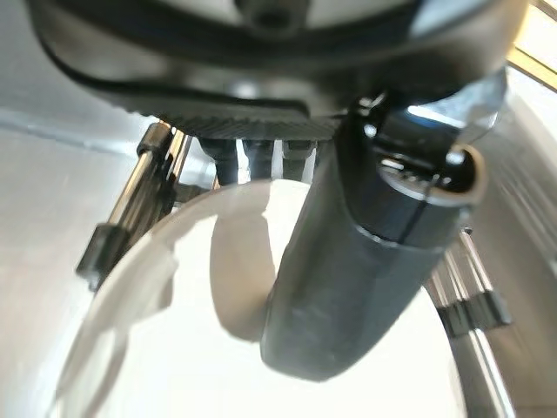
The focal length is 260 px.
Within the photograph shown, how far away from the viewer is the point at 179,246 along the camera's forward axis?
115 mm

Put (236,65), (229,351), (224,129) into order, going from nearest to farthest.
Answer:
(236,65) → (224,129) → (229,351)

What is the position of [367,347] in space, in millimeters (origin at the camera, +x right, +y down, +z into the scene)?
(23, 37, 78)

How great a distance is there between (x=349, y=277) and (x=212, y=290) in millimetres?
75

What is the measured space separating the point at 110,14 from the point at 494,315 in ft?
0.656

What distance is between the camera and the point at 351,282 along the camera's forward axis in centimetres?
6.1

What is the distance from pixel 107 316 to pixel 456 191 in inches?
4.48

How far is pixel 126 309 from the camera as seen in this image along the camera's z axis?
0.334 feet

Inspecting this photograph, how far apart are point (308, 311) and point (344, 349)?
0.67 inches

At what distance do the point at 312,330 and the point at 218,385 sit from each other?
0.056 metres

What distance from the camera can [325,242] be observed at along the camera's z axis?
6.0 cm

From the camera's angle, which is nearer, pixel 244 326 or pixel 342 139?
pixel 342 139

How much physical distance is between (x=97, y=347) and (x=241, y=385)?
5.4 cm

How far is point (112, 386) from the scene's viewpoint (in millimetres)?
97

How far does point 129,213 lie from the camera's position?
116 mm

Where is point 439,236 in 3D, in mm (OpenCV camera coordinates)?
(29, 3, 51)

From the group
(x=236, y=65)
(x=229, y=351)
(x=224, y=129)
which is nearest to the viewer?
(x=236, y=65)

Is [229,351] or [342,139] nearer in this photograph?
[342,139]

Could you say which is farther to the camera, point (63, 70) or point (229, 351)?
point (229, 351)

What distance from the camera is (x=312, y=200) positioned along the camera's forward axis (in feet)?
0.212

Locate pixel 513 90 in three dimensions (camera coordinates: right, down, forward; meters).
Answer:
(0.249, -0.146, 0.292)

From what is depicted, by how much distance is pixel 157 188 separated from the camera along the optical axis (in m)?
0.137

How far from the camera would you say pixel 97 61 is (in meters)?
0.047
